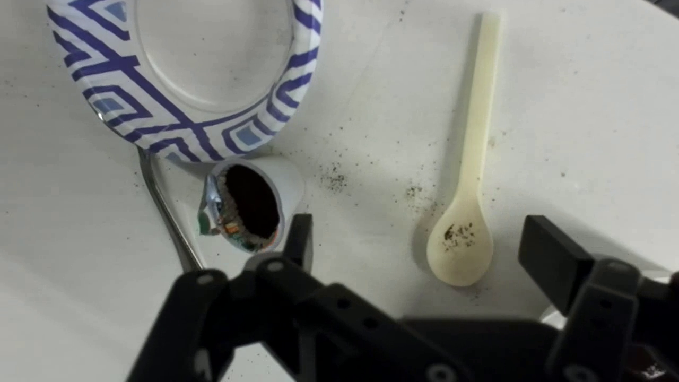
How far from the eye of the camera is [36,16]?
9.91 inches

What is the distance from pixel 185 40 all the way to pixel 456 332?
0.712ft

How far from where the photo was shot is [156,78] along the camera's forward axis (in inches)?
9.25

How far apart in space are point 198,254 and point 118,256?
0.246 feet

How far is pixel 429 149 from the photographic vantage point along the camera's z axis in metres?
0.216

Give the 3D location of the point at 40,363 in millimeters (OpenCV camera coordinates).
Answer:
(-300, 170, 387)

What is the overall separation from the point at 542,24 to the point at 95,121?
11.00 inches

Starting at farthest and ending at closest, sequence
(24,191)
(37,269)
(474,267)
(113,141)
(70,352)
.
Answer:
(70,352) → (37,269) → (24,191) → (113,141) → (474,267)

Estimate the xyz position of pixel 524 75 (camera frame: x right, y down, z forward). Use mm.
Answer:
(90, -58, 192)

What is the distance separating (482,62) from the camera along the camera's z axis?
19.4cm

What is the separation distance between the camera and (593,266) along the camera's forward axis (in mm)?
119

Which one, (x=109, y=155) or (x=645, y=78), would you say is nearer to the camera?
(x=645, y=78)

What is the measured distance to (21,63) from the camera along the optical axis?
268mm

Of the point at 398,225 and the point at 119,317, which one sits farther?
the point at 119,317

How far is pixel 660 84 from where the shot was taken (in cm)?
17.9

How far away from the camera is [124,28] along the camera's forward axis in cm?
22.7

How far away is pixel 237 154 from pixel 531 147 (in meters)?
0.153

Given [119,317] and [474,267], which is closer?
[474,267]

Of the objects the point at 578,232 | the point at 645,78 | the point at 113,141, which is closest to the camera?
the point at 645,78

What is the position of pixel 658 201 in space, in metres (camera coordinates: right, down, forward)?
(0.159, 0.004, 0.196)

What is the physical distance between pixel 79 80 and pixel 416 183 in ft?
0.642

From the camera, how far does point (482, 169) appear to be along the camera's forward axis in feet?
0.696

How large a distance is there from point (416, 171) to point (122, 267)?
9.68 inches
